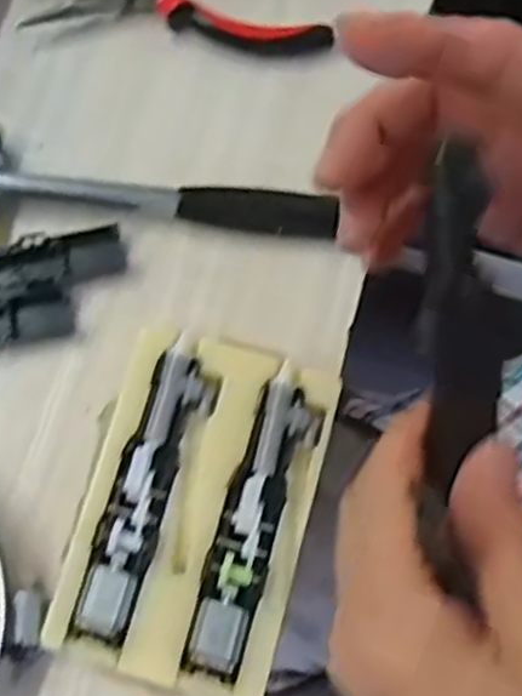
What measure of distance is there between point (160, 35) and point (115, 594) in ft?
0.89

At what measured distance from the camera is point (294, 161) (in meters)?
0.39

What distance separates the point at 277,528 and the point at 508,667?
12.8cm

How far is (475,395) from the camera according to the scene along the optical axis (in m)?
0.26

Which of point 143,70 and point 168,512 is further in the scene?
point 143,70

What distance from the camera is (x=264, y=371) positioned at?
1.154 feet

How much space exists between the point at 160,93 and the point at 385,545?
0.27 m

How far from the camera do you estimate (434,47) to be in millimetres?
231

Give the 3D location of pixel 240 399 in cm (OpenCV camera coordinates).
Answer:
(-0.9, 2.2, 34.8)

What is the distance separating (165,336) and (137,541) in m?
0.09

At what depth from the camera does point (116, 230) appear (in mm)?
378

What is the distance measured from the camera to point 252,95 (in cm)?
41.3

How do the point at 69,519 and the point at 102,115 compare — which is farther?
the point at 102,115

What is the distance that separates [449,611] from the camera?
22.4 cm

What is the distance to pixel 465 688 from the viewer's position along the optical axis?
213 mm

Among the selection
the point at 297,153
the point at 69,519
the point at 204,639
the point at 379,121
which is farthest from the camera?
the point at 297,153

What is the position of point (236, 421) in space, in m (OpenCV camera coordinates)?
(-0.011, 0.031, 0.345)

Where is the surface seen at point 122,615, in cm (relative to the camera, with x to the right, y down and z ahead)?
(-5.4, 10.3, 31.3)

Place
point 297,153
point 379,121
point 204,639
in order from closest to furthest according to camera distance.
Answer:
point 379,121 < point 204,639 < point 297,153

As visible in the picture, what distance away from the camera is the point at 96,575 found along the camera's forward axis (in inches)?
12.45

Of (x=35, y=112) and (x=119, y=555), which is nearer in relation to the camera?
(x=119, y=555)

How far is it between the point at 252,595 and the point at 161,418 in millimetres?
80

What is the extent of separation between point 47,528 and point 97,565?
0.04m
